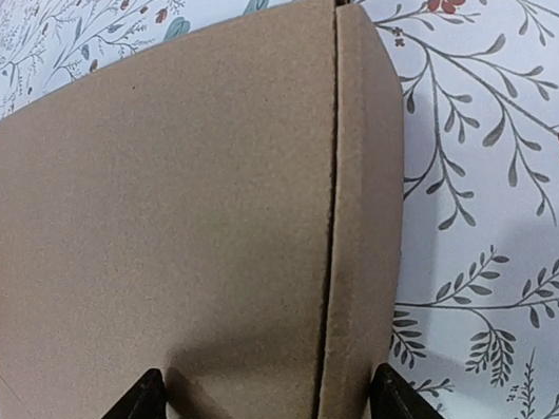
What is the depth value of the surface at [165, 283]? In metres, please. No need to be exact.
About 0.09 m.

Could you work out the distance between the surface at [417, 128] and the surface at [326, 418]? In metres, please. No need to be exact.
About 0.10 m.

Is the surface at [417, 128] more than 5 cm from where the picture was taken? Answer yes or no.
Yes.

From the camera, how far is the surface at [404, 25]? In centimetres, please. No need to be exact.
About 12 cm.

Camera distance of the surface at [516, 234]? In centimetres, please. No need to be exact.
About 10 cm.

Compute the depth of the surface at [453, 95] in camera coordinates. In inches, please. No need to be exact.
About 5 in.

